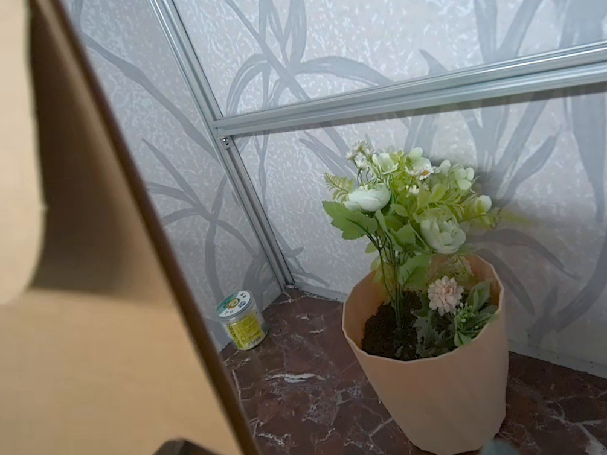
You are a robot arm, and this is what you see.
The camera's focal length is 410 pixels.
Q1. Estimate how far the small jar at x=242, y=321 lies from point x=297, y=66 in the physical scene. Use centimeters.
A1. 46.9

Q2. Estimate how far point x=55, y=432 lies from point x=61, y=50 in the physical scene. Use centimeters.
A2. 11.0

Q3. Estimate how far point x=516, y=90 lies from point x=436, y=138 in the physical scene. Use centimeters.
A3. 14.9

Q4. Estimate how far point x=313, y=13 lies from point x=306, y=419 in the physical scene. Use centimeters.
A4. 57.9

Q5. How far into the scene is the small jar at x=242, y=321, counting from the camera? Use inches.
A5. 32.9

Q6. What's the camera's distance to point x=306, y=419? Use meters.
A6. 0.649

